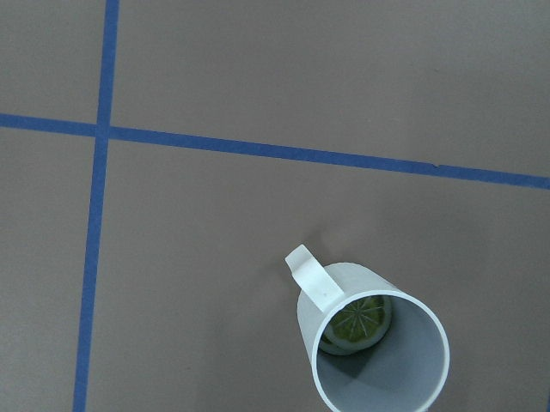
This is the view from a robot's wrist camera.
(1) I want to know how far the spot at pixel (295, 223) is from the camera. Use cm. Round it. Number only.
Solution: 32
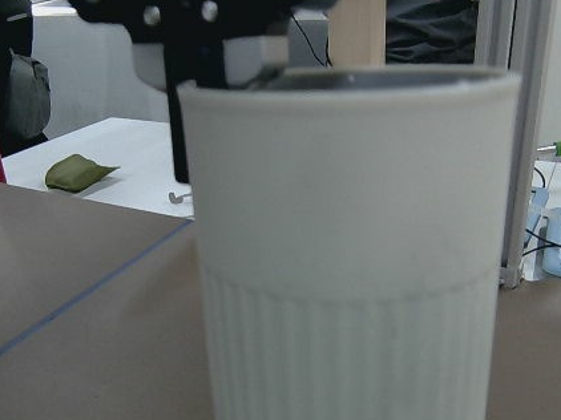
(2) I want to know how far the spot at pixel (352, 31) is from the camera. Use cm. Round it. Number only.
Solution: 127
